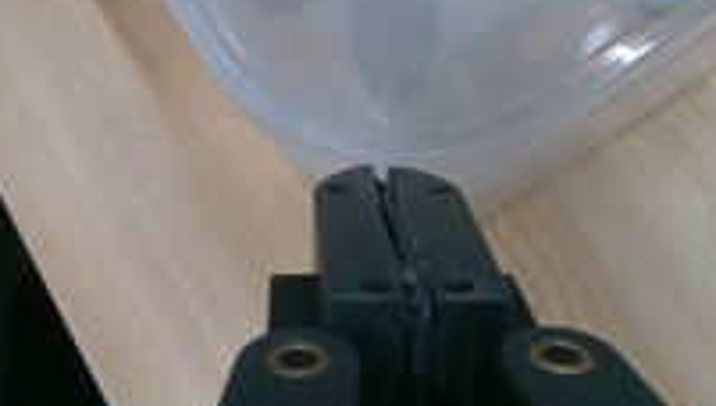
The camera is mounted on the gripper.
Let me know the depth of the spot at pixel (343, 293). Tell me briefly. Maybe 0.080 m.
Can you estimate how far the spot at pixel (582, 297) is from the spot at pixel (671, 400)? Tell me briefly. Best guess: 0.034 m.
What distance is there between the spot at pixel (244, 286) and the spot at pixel (447, 122)? Tell me briefly. Best guess: 0.075 m.
If I'm looking through this camera, how far away is the spot at pixel (204, 375)? Tell me briefly. Approximately 0.218 m.
